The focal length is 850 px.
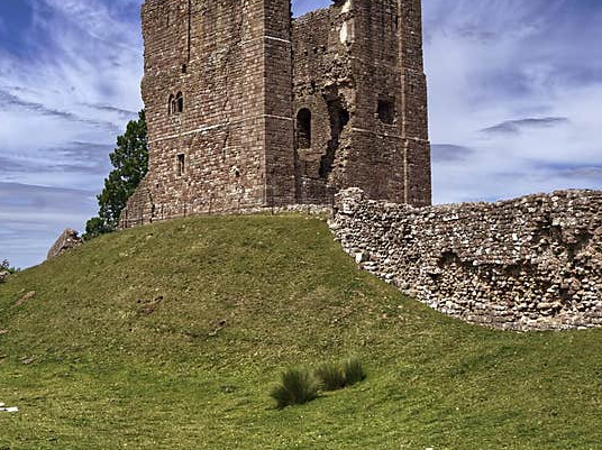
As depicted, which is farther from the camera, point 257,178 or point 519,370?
point 257,178

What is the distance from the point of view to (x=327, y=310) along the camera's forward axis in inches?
929

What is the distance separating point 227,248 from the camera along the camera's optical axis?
96.0 ft

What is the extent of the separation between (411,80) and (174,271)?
15.8m

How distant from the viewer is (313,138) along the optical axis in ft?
126

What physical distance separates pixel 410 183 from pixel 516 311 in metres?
17.3

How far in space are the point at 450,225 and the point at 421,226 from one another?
1117 mm

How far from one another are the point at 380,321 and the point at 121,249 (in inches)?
568

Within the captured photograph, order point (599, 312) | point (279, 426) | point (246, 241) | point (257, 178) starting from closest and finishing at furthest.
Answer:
1. point (279, 426)
2. point (599, 312)
3. point (246, 241)
4. point (257, 178)

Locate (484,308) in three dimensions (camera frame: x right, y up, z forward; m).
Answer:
(4.86, -2.19, 22.93)

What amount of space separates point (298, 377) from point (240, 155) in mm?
18622

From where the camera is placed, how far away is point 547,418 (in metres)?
14.6

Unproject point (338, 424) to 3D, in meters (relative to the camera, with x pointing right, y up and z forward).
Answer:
(0.72, -3.83, 16.66)

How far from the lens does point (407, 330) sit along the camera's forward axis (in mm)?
22114

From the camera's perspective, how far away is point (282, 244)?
92.6ft

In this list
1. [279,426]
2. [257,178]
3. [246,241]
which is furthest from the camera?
[257,178]

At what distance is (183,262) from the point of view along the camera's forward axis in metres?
29.3

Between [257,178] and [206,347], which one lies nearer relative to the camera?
[206,347]

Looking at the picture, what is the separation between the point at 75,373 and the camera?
2350cm

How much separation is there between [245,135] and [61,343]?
13.0 m

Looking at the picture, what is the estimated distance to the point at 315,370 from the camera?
19.4m

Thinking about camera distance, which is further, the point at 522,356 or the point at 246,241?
the point at 246,241

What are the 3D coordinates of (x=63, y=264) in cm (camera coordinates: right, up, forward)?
(-1001, -166, 3573)
